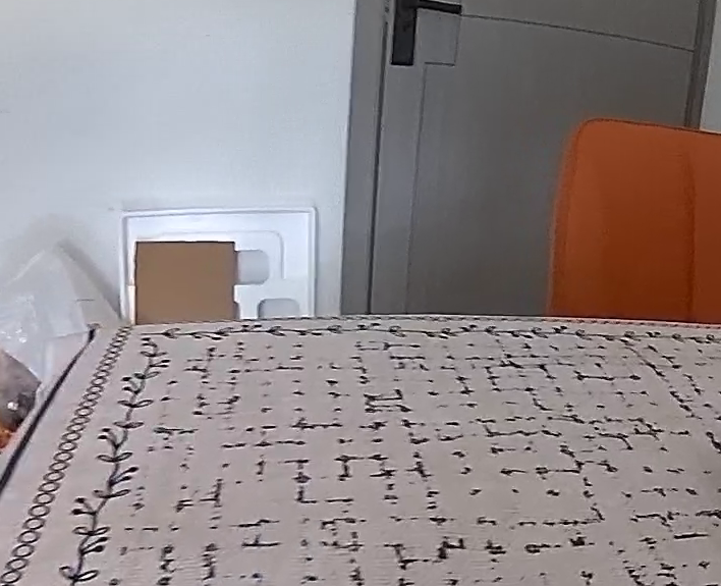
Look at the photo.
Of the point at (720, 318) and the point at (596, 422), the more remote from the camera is the point at (720, 318).
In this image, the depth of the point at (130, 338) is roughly 57.0 cm.
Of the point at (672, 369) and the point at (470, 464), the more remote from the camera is the point at (672, 369).
